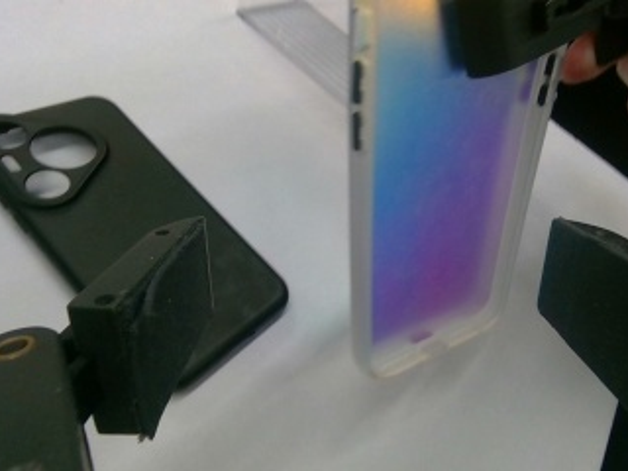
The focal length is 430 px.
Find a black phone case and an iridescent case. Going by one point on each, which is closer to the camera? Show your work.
Black phone case: pixel (128, 195), depth ≈ 21.1 cm
Iridescent case: pixel (448, 128), depth ≈ 13.3 cm
Depths: 13.3 < 21.1
Closer: iridescent case
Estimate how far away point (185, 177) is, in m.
0.231
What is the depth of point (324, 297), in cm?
23.0
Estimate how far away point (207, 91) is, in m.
0.295
